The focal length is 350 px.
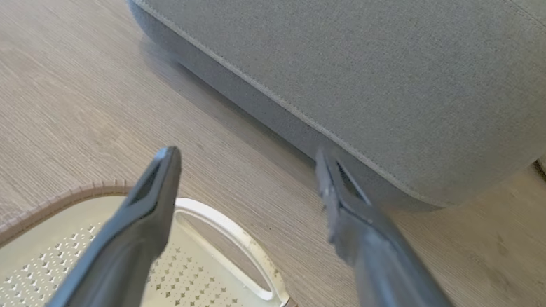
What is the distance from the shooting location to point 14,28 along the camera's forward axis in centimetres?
48.3

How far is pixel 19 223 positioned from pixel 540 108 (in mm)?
436

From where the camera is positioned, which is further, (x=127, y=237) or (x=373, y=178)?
(x=373, y=178)

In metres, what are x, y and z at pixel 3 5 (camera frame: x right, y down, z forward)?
(-0.430, -0.235, 0.497)

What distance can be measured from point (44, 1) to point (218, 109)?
0.351m

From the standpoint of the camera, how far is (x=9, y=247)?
0.226m

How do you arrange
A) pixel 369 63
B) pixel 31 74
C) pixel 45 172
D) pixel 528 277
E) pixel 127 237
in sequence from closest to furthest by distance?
1. pixel 127 237
2. pixel 369 63
3. pixel 45 172
4. pixel 31 74
5. pixel 528 277

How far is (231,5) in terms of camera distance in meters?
0.374

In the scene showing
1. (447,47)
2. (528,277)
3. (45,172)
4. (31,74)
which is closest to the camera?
(447,47)

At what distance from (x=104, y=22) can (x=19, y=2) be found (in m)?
0.134

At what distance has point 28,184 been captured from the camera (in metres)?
0.381

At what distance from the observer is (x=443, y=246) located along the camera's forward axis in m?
0.562

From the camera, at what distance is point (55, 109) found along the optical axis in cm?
43.9

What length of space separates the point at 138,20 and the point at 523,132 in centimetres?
49.5

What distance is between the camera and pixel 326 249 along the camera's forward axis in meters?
0.481

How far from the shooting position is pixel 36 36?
489mm

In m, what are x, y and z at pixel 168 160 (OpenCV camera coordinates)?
(-0.029, 0.002, 0.093)

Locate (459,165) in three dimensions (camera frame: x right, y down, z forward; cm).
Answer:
(20.0, 1.2, 37.9)

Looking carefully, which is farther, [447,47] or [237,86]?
[237,86]

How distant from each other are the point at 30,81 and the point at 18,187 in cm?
16.1

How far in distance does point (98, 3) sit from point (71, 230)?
48.4cm

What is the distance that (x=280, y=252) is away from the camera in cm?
45.1

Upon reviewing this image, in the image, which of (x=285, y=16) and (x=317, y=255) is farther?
(x=317, y=255)
